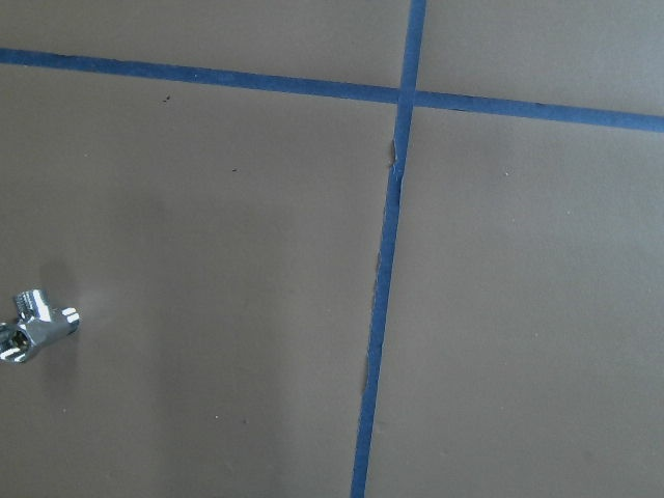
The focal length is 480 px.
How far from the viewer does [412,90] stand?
1.045 ft

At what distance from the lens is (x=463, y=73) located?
31.7cm

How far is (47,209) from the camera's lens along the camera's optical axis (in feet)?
1.09

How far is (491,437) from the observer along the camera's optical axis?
1.117 ft

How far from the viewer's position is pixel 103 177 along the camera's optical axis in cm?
32.8

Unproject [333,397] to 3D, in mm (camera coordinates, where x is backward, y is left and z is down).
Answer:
(-340, 0, 107)

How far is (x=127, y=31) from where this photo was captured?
1.046 feet

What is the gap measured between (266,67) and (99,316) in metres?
0.21

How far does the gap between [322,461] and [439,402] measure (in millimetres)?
94

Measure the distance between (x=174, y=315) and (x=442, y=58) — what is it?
0.829ft

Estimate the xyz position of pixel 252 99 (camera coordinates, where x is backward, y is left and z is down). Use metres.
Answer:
(-0.321, 0.054, -0.099)

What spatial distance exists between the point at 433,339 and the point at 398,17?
0.22 m

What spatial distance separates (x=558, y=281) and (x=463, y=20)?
0.612 feet

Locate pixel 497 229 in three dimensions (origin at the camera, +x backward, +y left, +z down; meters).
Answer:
(-0.326, -0.112, -0.012)

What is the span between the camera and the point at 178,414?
0.34 meters

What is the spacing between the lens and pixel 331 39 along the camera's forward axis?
12.46 inches

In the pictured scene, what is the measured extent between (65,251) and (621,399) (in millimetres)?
403

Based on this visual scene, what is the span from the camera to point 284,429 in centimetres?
34.3

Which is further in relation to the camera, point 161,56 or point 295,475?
point 295,475

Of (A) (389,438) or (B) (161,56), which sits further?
(A) (389,438)
